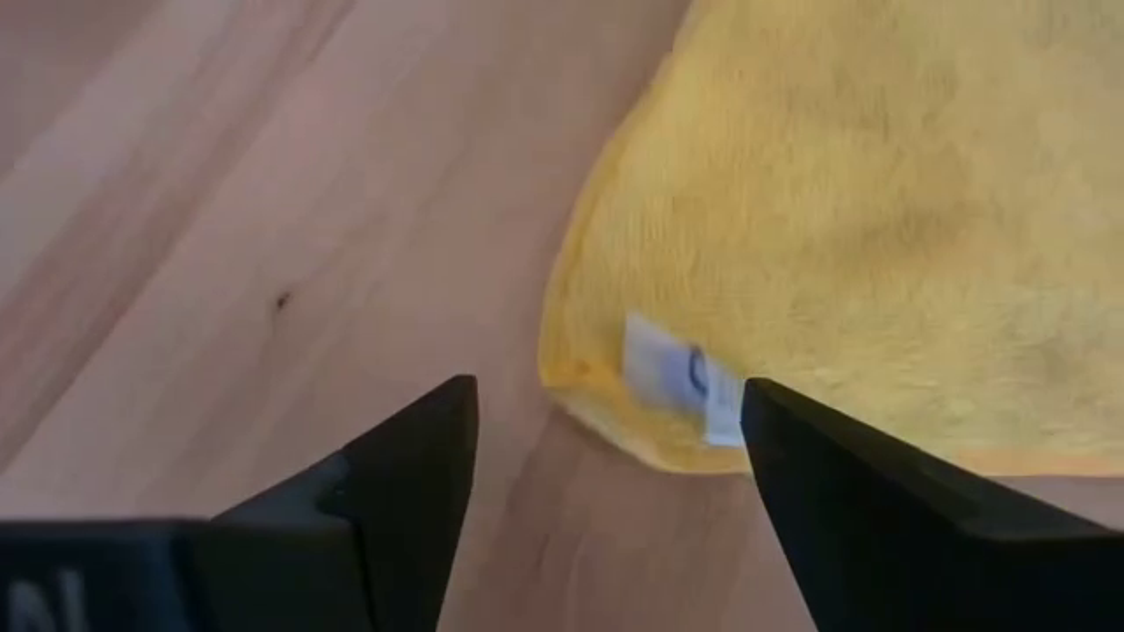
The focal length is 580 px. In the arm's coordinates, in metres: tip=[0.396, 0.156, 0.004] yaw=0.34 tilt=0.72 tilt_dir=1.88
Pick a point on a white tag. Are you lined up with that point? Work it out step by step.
White tag: pixel (677, 380)
Where the gripper would land if lowered straight down: (610, 425)
Offset right in the image ≈ 0.014 m
Offset up in the image ≈ 0.010 m
Image right, in the arm's axes = (cos(yaw), sin(yaw)) = (cos(0.34), sin(0.34)) = (0.943, 0.333)
Image up, in the arm's axes = (-sin(yaw), cos(yaw)) = (-0.333, 0.943)
Move = offset right · image right + offset up · image up = 0.014 · (0.943, 0.333) + 0.010 · (-0.333, 0.943) = (0.010, 0.014) m
Goal = tip + move = (0.396, 0.156) + (0.010, 0.014) = (0.406, 0.170) m
Length of the move = √(0.010² + 0.014²) = 0.017 m
Lined up (within 0.02 m)? 0.017 < 0.02, so yes
